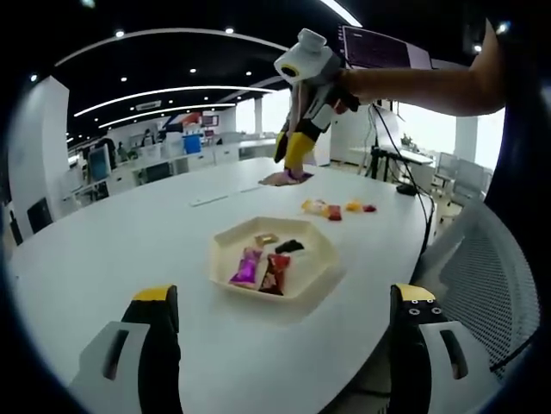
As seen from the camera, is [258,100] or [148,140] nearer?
[148,140]

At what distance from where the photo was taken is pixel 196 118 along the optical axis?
539.0cm

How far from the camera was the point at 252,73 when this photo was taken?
396.8cm

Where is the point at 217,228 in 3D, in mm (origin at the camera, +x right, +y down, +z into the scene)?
(-155, 44, 414)

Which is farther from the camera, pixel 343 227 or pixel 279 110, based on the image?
pixel 279 110

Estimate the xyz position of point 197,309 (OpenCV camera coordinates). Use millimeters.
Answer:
(-118, 138, 206)

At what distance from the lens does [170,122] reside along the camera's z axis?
5.163 metres

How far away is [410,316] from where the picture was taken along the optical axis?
0.205 ft

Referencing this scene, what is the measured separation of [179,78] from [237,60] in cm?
164.0

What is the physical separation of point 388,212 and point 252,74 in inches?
208.89

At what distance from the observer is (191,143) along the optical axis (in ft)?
7.191

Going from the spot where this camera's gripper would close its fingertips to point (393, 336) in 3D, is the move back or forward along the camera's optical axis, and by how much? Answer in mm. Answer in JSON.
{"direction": "back", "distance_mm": 67}

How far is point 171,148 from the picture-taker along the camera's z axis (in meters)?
2.059

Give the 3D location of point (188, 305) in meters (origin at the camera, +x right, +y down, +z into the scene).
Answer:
(-0.134, 0.137, 0.210)

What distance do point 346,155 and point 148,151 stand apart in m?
4.539

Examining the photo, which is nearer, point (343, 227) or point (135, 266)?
point (135, 266)

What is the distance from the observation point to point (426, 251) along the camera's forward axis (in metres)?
0.293

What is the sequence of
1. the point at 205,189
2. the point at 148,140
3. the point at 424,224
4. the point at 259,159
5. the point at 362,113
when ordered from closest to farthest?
the point at 424,224, the point at 205,189, the point at 259,159, the point at 362,113, the point at 148,140

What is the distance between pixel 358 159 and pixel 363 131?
2.579ft

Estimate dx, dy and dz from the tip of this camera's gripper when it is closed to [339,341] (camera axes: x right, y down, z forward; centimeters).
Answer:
(7.0, 10.5, 4.1)

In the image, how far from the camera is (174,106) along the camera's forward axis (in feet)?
16.231

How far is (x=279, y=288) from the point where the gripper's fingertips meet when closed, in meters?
0.121

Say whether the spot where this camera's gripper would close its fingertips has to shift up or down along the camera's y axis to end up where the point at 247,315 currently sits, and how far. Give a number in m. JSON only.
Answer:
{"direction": "down", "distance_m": 0.087}

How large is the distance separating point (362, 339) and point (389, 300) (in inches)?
3.15

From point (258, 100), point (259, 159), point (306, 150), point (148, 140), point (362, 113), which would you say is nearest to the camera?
point (306, 150)

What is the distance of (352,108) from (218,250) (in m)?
0.321

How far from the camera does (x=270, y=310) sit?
0.702 feet
